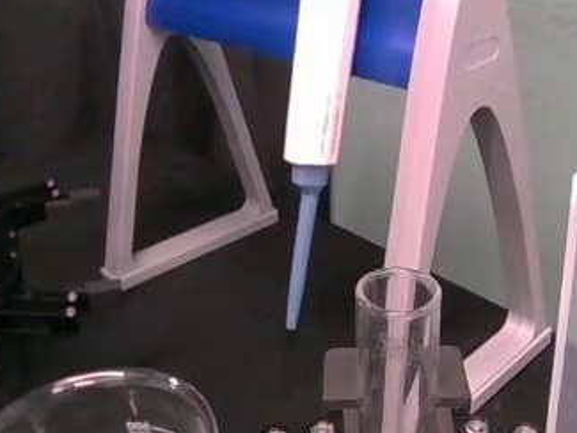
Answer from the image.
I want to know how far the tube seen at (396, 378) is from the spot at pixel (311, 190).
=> around 23.9 cm
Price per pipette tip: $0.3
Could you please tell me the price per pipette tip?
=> The price per pipette tip is $0.3.
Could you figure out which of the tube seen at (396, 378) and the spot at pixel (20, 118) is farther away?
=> the spot at pixel (20, 118)
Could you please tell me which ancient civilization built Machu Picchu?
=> Machu Picchu was built by the Inca civilization.
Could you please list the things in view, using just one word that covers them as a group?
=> Labware
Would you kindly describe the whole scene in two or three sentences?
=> A white pipette with a blue lower end hangs from a pale stand with a blue crossbar on a black surface. In front of it are a clear glass tube in a holder and part of a round glass vessel. Some dark mechanical parts can be seen at the left edge.
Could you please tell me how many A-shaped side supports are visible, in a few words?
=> Two side supports
